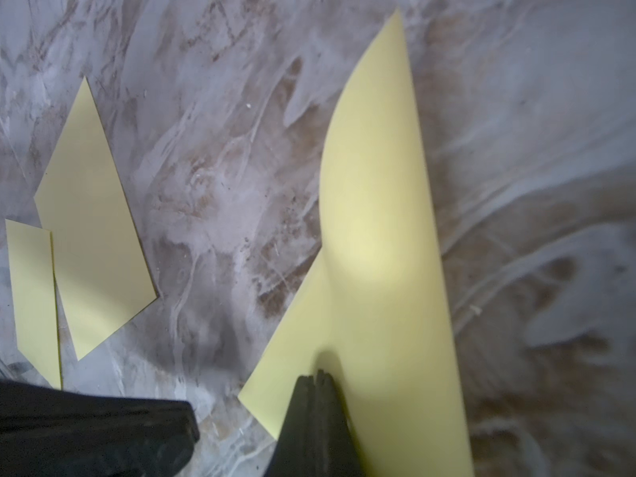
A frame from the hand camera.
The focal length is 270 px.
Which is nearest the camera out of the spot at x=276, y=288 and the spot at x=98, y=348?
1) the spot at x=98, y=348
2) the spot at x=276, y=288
2) the spot at x=276, y=288
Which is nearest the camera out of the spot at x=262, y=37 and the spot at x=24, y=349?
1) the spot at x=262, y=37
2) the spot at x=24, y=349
1) the spot at x=262, y=37
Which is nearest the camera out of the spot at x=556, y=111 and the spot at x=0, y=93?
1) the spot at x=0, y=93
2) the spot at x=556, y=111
2) the spot at x=556, y=111
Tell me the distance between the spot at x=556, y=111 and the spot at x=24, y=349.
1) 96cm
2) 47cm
2) 47cm
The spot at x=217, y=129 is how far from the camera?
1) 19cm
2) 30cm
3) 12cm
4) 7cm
3) 12cm
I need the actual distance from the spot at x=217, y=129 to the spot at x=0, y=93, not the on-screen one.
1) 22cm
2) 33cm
2) 33cm
